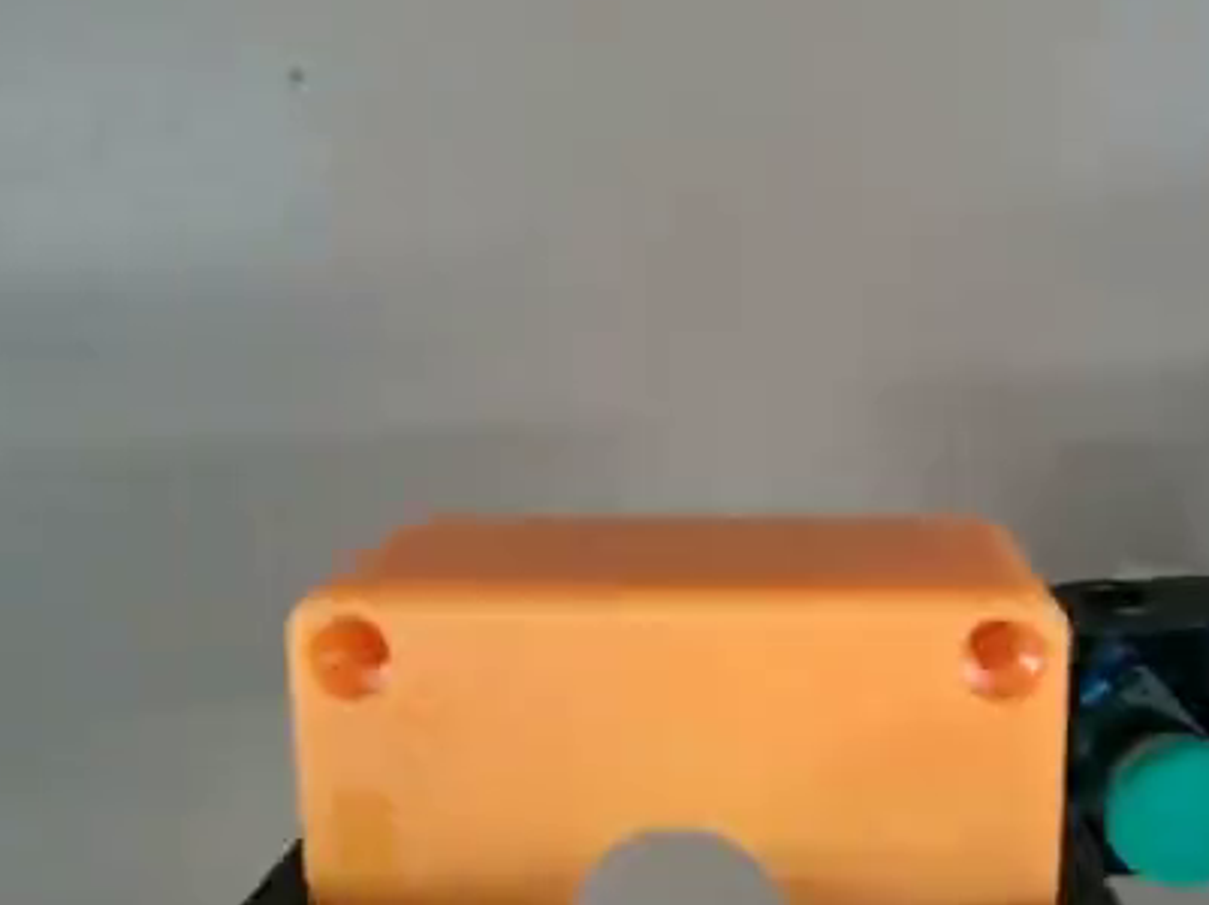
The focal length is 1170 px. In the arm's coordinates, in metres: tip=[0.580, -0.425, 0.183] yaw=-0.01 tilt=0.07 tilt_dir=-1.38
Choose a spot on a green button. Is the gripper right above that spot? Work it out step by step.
Green button: pixel (1192, 806)
Where the gripper would land: (709, 824)
Error right in the picture ~ 0.106 m
Error up in the picture ~ -0.057 m
Picture right, in the arm's axes = (cos(yaw), sin(yaw)) = (cos(-0.01), sin(-0.01)) = (1.000, -0.010)
Picture up, in the arm's axes = (-sin(yaw), cos(yaw)) = (0.010, 1.000)
Move = error right * picture right + error up * picture up = 0.106 * (1.000, -0.010) + (-0.057) * (0.010, 1.000) = (0.105, -0.058) m
Target = tip + move = (0.580, -0.425) + (0.105, -0.058) = (0.685, -0.483) m
Distance to move = sqrt(0.105**2 + (-0.058)**2) = 0.120 m
Lined up (within 0.02 m)? 0.120 >= 0.02, so no
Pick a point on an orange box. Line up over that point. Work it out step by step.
Orange box: pixel (529, 692)
Where the gripper would land: (709, 824)
Error right in the picture ~ -0.015 m
Error up in the picture ~ 0.034 m
Picture right, in the arm's axes = (cos(yaw), sin(yaw)) = (cos(-0.01), sin(-0.01)) = (1.000, -0.010)
Picture up, in the arm's axes = (-sin(yaw), cos(yaw)) = (0.010, 1.000)
Move = error right * picture right + error up * picture up = -0.015 * (1.000, -0.010) + 0.034 * (0.010, 1.000) = (-0.015, 0.034) m
Target = tip + move = (0.580, -0.425) + (-0.015, 0.034) = (0.565, -0.391) m
Distance to move = sqrt((-0.015)**2 + 0.034**2) = 0.037 m
Lined up before moving (within 0.02 m)? 0.037 >= 0.02, so no
